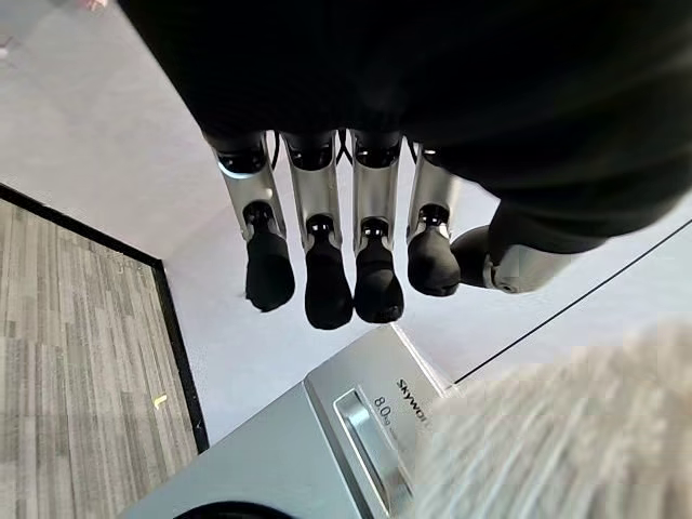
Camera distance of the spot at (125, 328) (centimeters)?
Approximately 106.4 centimeters.

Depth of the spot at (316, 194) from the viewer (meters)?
I'd say 0.123 meters.

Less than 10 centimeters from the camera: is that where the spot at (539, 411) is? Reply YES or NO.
NO

